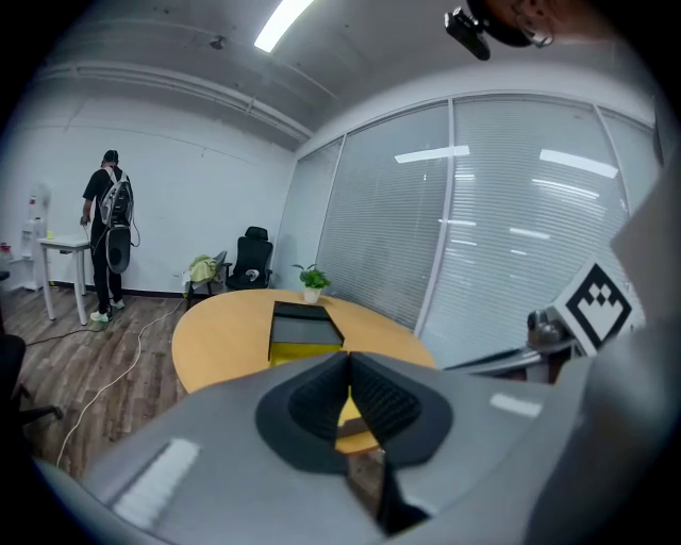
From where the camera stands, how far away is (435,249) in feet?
2.658

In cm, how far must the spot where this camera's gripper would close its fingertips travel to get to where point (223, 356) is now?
39.7

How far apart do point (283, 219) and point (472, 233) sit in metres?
2.209

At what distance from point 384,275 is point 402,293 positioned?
0.170m

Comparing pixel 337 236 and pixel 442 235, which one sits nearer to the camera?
pixel 442 235

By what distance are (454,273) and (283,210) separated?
90.05 inches

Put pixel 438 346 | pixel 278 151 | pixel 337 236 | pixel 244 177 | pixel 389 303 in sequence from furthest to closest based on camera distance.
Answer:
pixel 278 151
pixel 244 177
pixel 337 236
pixel 389 303
pixel 438 346

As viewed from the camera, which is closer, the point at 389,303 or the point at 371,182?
the point at 389,303

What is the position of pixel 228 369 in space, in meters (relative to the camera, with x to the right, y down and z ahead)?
(-0.256, 0.221, 0.281)

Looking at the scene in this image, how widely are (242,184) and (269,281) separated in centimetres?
148.7

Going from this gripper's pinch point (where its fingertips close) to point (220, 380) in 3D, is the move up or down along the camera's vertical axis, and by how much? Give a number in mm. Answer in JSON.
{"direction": "down", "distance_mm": 172}

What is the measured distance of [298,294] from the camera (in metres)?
1.005

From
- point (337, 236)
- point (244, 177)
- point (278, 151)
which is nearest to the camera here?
point (337, 236)

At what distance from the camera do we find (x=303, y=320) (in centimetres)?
50.9

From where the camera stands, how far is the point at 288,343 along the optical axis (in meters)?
0.374

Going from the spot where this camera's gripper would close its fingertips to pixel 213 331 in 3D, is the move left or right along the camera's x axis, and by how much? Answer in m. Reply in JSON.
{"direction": "left", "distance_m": 0.398}

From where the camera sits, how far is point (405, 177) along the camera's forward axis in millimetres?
955

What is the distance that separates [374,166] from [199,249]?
2.327m

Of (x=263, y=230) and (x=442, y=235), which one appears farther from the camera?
(x=263, y=230)

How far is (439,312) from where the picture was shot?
0.770 meters

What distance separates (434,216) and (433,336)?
26.64 inches

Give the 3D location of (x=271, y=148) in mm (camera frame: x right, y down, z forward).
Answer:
(-1106, -1921, 2026)

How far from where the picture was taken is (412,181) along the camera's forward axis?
92.5 cm

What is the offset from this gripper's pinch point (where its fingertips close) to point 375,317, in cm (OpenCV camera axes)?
(17.8, 21.4, 78.2)

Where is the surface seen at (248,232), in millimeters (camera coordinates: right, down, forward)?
(-1348, -555, 2073)

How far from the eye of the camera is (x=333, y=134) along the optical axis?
1.573m

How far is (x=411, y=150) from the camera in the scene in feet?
3.046
